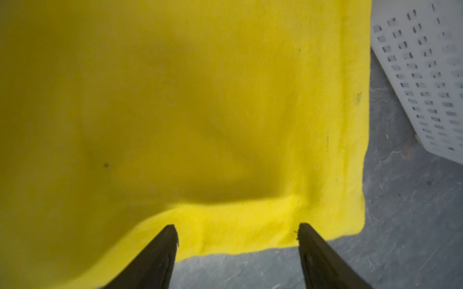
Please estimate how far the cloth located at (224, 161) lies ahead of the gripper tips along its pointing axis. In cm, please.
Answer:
4.4cm.
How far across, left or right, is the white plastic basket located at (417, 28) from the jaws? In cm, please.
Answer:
13.4cm right.
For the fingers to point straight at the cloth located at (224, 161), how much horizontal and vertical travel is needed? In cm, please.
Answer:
0.7cm left / 1.9cm up.
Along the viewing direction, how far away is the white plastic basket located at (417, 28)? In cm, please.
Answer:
11.8cm.
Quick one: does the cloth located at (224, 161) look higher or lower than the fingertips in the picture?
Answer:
Higher.
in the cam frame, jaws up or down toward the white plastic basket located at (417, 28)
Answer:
Up.
